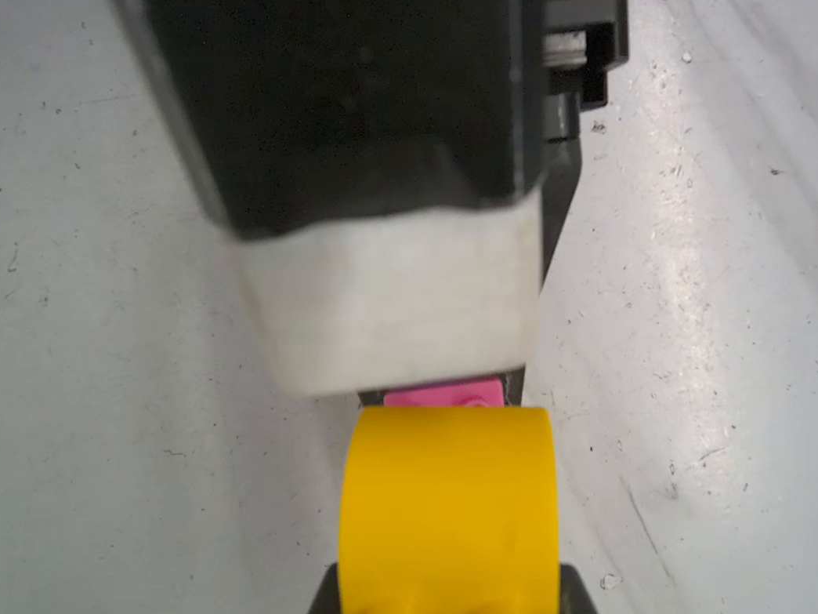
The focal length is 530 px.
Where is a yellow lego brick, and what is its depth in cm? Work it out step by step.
Pixel: (447, 502)
Opposite edges: (339, 583), (558, 583)
Size in the image = 558 − 339 = 219 px
Actual size ≈ 3.0 cm
Depth = focal length × actual size ÷ size in the image = 530 × 3.0 ÷ 219 = 7.3 cm
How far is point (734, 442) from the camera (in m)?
0.20
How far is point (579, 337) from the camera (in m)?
0.20
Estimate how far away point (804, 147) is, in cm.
20.1
